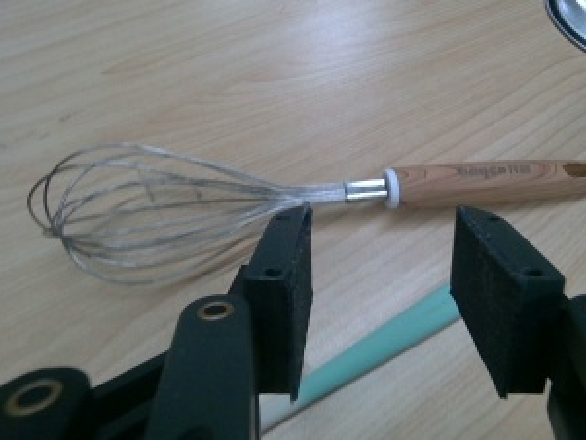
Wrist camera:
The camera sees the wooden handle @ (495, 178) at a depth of 197 mm.
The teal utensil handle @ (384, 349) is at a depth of 176 mm.
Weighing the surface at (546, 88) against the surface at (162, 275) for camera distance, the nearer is the surface at (162, 275).
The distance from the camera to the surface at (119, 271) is 205 mm.
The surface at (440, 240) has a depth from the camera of 203 mm.
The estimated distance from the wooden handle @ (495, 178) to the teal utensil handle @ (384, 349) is 99 mm.
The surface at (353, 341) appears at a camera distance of 180 mm.
